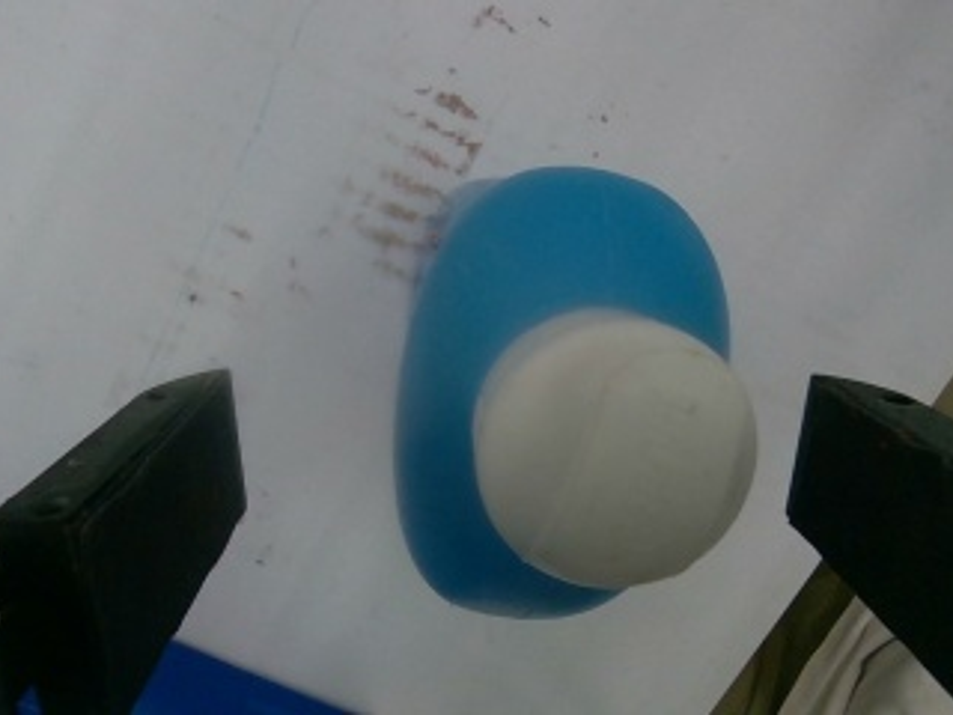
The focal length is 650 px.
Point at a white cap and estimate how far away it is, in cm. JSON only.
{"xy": [614, 424], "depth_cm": 6.4}
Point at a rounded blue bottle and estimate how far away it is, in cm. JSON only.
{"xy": [570, 242], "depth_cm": 9.0}
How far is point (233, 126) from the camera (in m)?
0.240
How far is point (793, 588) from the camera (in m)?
0.297
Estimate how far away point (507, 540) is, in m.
0.077
